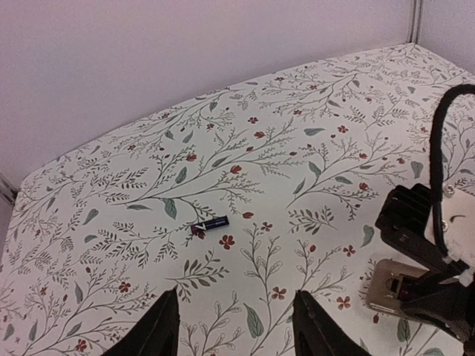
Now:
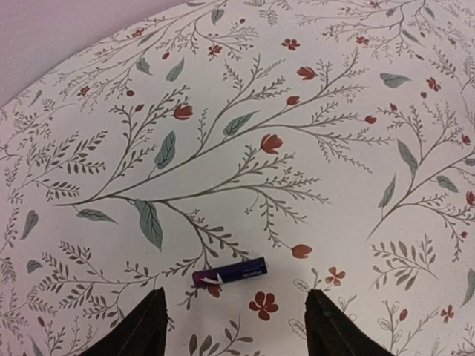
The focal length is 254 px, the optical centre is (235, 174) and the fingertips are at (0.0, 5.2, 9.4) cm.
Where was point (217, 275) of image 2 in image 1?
[203, 224]
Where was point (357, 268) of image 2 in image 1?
[279, 222]
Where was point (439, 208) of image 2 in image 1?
[336, 192]
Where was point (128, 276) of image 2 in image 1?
[154, 234]
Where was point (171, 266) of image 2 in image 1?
[179, 226]
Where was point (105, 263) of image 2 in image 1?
[142, 229]
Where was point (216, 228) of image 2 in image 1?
[205, 207]
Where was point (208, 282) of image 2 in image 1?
[198, 227]
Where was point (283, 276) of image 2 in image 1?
[238, 227]
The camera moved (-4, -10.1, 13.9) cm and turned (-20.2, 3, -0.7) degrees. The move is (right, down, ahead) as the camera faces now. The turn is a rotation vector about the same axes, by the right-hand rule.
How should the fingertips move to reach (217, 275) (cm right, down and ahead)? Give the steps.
In image 1: (203, 224)
Lens distortion: small
Without the rotation = (203, 224) rotated by (20.2, -3, 0.7) degrees = (189, 133)
Parallax in y = 133 - 275 = -142 px
Pixels from centre = 133 - 174 = -41 px
Depth = (focal length × move down - pixels from centre × move ahead) / parallax = (254 × (-10.1) - (-41) × 13.9) / (-142) = (-2565.4 - (-569.9)) / (-142) = -1995.5 / (-142) = 14.1 cm
Right of the camera ≈ -1.1 cm
Down from the camera ≈ 5.9 cm
Offset = (right, down, depth) - fingertips = (-1.1, 5.9, 14.1) - (0.0, 5.2, 9.4) = (-1.1, 0.7, 4.7) cm
Would closing now pinch that exact spot? no
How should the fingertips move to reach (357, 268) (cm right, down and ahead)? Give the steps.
In image 1: (279, 222)
Lens distortion: too large to triangulate
Depth ≈ 13.5 cm
Right of the camera ≈ 7.4 cm
Down from the camera ≈ 5.7 cm
Offset = (right, down, depth) - fingertips = (7.4, 5.7, 13.5) - (0.0, 5.2, 9.4) = (7.4, 0.5, 4.1) cm
Would closing now pinch that exact spot? no
